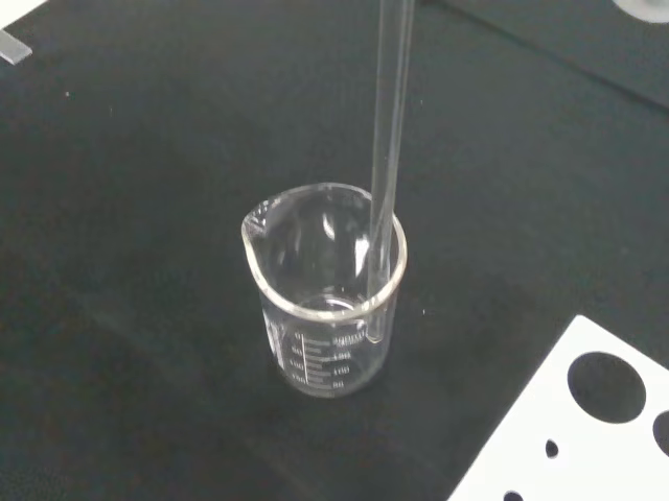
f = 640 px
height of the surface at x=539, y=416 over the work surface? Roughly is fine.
approximately 8 centimetres
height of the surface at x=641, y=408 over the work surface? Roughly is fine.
approximately 8 centimetres
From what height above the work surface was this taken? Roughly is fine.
approximately 32 centimetres
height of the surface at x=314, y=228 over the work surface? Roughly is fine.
approximately 7 centimetres
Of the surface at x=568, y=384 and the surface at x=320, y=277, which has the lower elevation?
the surface at x=320, y=277
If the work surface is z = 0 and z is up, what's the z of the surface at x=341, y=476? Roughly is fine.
approximately 0 centimetres
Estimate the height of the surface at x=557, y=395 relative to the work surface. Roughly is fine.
approximately 8 centimetres
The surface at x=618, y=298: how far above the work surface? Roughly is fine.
approximately 0 centimetres
